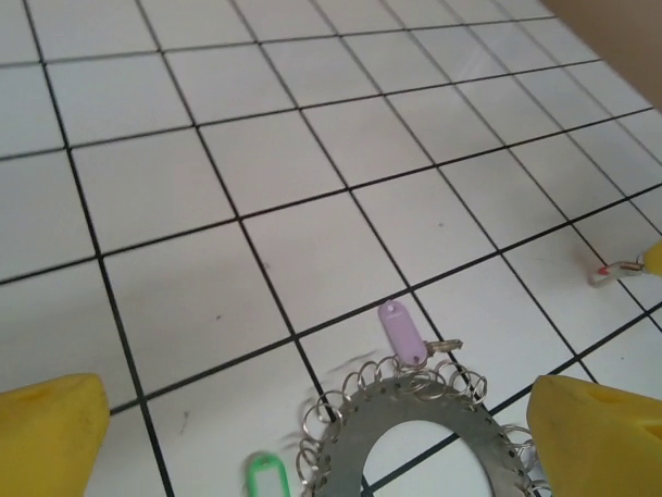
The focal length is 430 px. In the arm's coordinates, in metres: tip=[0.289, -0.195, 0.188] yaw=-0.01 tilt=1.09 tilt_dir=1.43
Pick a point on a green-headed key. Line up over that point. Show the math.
Green-headed key: pixel (262, 477)
Spot straight below the gripper: (236, 481)
Error right in the image ≈ 0.014 m
Error up in the image ≈ 0.002 m
Image right, in the arm's axes = (cos(yaw), sin(yaw)) = (cos(-0.01), sin(-0.01)) = (1.000, -0.010)
Image up, in the arm's axes = (-sin(yaw), cos(yaw)) = (0.010, 1.000)
Move = error right × image right + error up × image up = 0.014 × (1.000, -0.010) + 0.002 × (0.010, 1.000) = (0.014, 0.002) m
Goal = tip + move = (0.289, -0.195) + (0.014, 0.002) = (0.303, -0.193) m
Length of the move = √(0.014² + 0.002²) = 0.014 m
Already lined up (within 0.02 m)? 0.014 < 0.02, so yes
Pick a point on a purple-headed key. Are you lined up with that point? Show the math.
Purple-headed key: pixel (398, 332)
Spot straight below the gripper: (236, 481)
Error right in the image ≈ 0.103 m
Error up in the image ≈ 0.095 m
Image right, in the arm's axes = (cos(yaw), sin(yaw)) = (cos(-0.01), sin(-0.01)) = (1.000, -0.010)
Image up, in the arm's axes = (-sin(yaw), cos(yaw)) = (0.010, 1.000)
Move = error right × image right + error up × image up = 0.103 × (1.000, -0.010) + 0.095 × (0.010, 1.000) = (0.104, 0.094) m
Goal = tip + move = (0.289, -0.195) + (0.104, 0.094) = (0.393, -0.101) m
Length of the move = √(0.104² + 0.094²) = 0.140 m
Lined up (within 0.02 m)? 0.140 ≥ 0.02, so no
